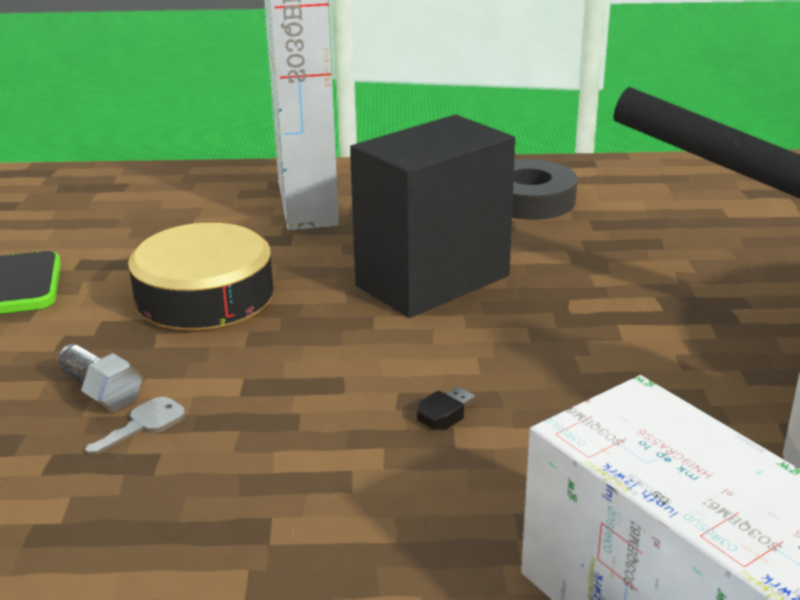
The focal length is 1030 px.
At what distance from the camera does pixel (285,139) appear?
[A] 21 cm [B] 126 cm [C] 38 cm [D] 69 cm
[D] 69 cm
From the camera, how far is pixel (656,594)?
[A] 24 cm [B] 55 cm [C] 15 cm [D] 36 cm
[D] 36 cm
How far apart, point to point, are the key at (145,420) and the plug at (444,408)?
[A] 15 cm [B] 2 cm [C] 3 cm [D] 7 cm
[A] 15 cm
